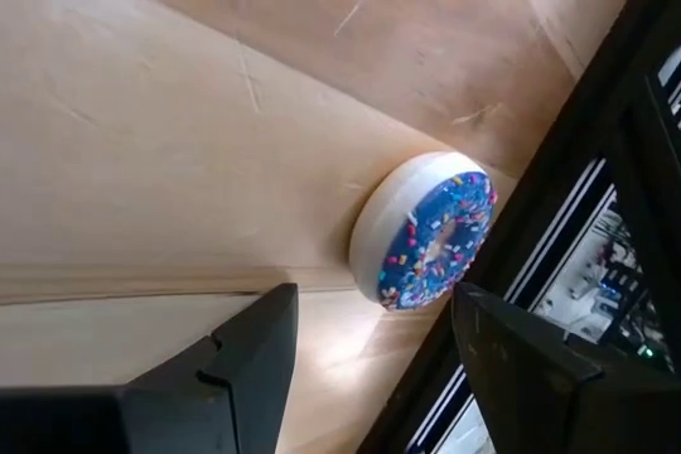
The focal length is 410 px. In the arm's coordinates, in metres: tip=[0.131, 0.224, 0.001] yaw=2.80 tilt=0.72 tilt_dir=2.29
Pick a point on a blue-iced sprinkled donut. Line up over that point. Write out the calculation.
Blue-iced sprinkled donut: at (428, 233)
Where the gripper would land: (328, 251)
Offset right in the image: about 0.022 m
Offset up in the image: about 0.009 m
Image right, in the arm's axes = (cos(yaw), sin(yaw)) = (cos(2.80), sin(2.80)) = (-0.942, 0.335)
Image up, in the arm's axes = (-sin(yaw), cos(yaw)) = (-0.335, -0.942)
Move = offset right * image right + offset up * image up = 0.022 * (-0.942, 0.335) + 0.009 * (-0.335, -0.942) = (-0.024, -0.001) m
Target = tip + move = (0.131, 0.224) + (-0.024, -0.001) = (0.107, 0.223) m
Distance to move = sqrt((-0.024)^2 + (-0.001)^2) = 0.024 m
Lined up already (within 0.02 m)? 0.024 >= 0.02, so no
